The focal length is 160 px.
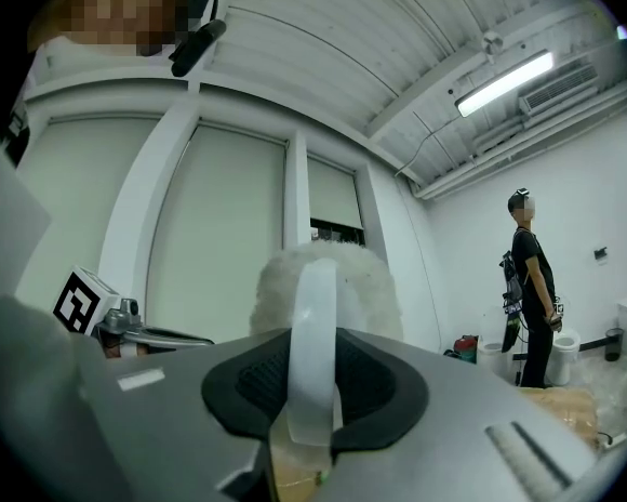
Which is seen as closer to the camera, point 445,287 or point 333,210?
point 333,210

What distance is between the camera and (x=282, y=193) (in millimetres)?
1247

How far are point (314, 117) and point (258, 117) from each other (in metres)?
0.494

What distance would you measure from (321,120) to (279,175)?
0.693m

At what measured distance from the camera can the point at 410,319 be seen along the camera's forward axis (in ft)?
4.355

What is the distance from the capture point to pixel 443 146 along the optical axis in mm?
1616

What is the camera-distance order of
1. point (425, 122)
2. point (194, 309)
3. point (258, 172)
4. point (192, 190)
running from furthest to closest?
point (425, 122)
point (258, 172)
point (192, 190)
point (194, 309)

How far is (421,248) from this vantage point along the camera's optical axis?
5.925 feet

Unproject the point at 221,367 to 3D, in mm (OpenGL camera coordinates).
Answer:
(-44, -55, -62)

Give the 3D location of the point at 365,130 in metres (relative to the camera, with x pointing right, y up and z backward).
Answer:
(0.567, 1.341, -1.518)

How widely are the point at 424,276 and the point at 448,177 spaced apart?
1.396m

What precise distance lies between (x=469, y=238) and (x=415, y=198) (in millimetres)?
1003

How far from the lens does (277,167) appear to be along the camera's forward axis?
1298 mm

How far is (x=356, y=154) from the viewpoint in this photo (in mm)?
1625

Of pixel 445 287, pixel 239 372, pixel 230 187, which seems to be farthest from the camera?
pixel 445 287

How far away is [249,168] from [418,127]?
1920mm

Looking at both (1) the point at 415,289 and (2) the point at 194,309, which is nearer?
(2) the point at 194,309

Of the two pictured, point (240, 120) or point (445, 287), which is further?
point (445, 287)

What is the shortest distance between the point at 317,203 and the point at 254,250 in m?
0.701

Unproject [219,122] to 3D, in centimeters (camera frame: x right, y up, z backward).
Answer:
(-82.0, 110.9, -110.0)

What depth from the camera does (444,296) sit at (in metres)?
1.892

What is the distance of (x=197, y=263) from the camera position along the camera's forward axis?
32.94 inches

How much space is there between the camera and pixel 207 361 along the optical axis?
0.205ft
